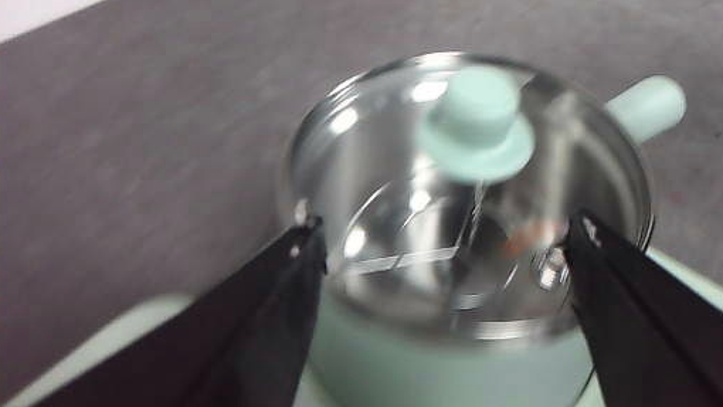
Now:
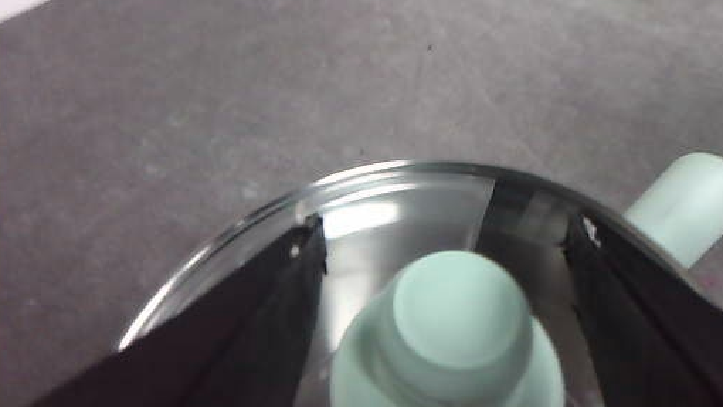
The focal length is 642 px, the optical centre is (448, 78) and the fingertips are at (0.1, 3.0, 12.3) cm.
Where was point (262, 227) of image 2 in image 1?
[375, 84]
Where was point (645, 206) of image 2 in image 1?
[613, 102]
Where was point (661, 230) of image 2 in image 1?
[620, 117]
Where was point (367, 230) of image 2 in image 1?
[434, 96]
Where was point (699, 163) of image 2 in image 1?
[654, 84]
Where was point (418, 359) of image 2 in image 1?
[464, 110]
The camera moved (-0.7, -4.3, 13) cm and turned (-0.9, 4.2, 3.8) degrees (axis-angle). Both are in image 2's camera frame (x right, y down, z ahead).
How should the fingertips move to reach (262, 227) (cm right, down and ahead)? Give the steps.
Match in image 1: (375, 84)
Lens distortion: small
With the camera's turn undone = (375, 84) rotated by (0.9, -4.2, -3.8) degrees = (327, 80)
Disparity in y = 80 - 227 = -147 px
Pixels from centre = 80 - 78 = 2 px
Depth = (focal length * move down - pixels from centre * move ahead) / disparity = (642 * (-4.3) - 2 * 13) / (-147) = (-2760.6 - 26) / (-147) = -2786.6 / (-147) = 19.0 cm
Right of the camera = (x - centre x) * depth / focal length = (262 - 448) * 19.0 / 642 = -5.5 cm
Down from the camera = (y - centre y) * depth / focal length = (227 - 78) * 19.0 / 642 = 4.4 cm
From the fingertips = (right, down, depth) - fingertips = (-5.5, 4.4, 19.0) - (0.1, 3.0, 12.3) = (-5.6, 1.4, 6.7) cm
Would closing now pinch that exact spot? no
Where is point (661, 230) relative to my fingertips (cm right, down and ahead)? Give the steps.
Match in image 1: (620, 117)
Lens distortion: small
With the camera's turn undone = (620, 117) rotated by (0.9, -4.2, -3.8) degrees = (572, 97)
Disparity in y = 97 - 230 = -133 px
Pixels from centre = 97 - 78 = 19 px
Depth = (focal length * move down - pixels from centre * move ahead) / disparity = (642 * (-4.3) - 19 * 13) / (-133) = (-2760.6 - 247) / (-133) = -3007.6 / (-133) = 22.6 cm
Right of the camera = (x - centre x) * depth / focal length = (661 - 448) * 22.6 / 642 = 7.5 cm
Down from the camera = (y - centre y) * depth / focal length = (230 - 78) * 22.6 / 642 = 5.4 cm
From the fingertips = (right, down, depth) - fingertips = (7.5, 5.4, 22.6) - (0.1, 3.0, 12.3) = (7.4, 2.4, 10.3) cm
Would closing now pinch that exact spot? no
